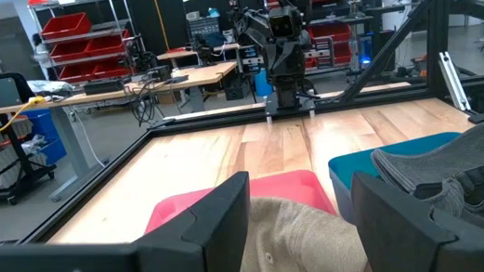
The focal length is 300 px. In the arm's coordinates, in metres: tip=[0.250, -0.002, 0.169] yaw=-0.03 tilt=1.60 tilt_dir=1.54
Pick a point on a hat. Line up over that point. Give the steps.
Hat: at (304, 262)
Going straight down, the gripper lands: below the picture
Error right in the picture ~ -0.003 m
Error up in the picture ~ 0.070 m
Picture right, in the arm's axes = (cos(yaw), sin(yaw)) = (cos(-0.03), sin(-0.03)) = (1.000, -0.030)
Picture up, in the arm's axes = (-sin(yaw), cos(yaw)) = (0.030, 1.000)
Move = error right * picture right + error up * picture up = -0.003 * (1.000, -0.030) + 0.070 * (0.030, 1.000) = (-0.001, 0.070) m
Target = tip + move = (0.250, -0.002) + (-0.001, 0.070) = (0.249, 0.068) m
Length of the move = sqrt((-0.001)**2 + 0.070**2) = 0.070 m
Lined up to begin with (within 0.02 m)? 0.070 >= 0.02, so no
